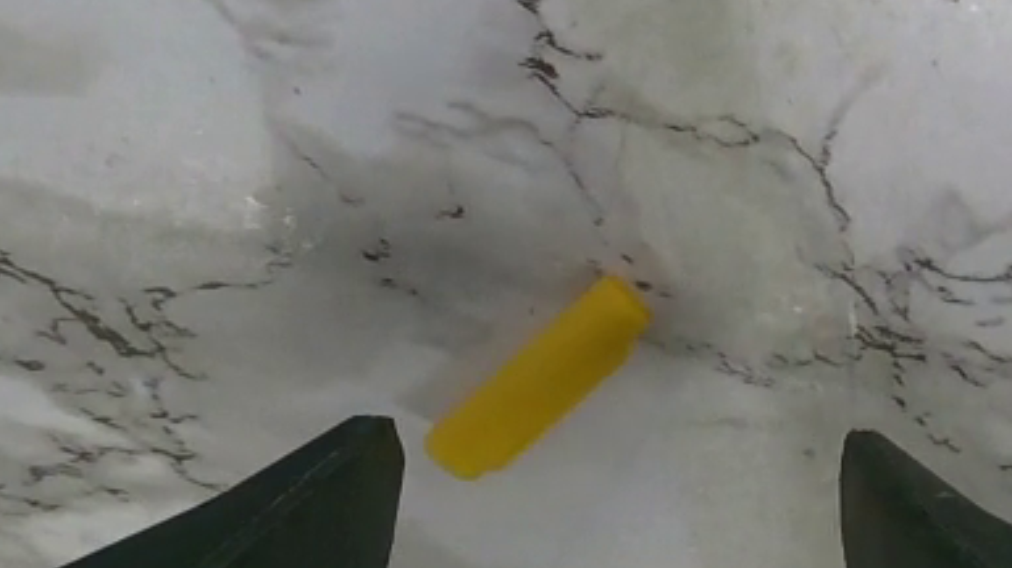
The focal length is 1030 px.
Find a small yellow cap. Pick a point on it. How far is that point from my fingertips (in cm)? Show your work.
Where the fingertips would meet: at (606, 455), depth ~ 14.9 cm
Small yellow cap: at (534, 377), depth ~ 17.4 cm
Forward = object depth - fingertip depth = 17.4 - 14.9 = 2.5 cm
Right of the fingertips ~ -1.3 cm
Down from the fingertips ~ -1.0 cm
Straight-line distance = sqrt(forward**2 + right**2 + down**2) = sqrt(2.5**2 + (-1.3)**2 + (-1.0)**2) = 3.0 cm
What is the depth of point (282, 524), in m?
0.105
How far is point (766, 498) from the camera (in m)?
0.194
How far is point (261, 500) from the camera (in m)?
0.109
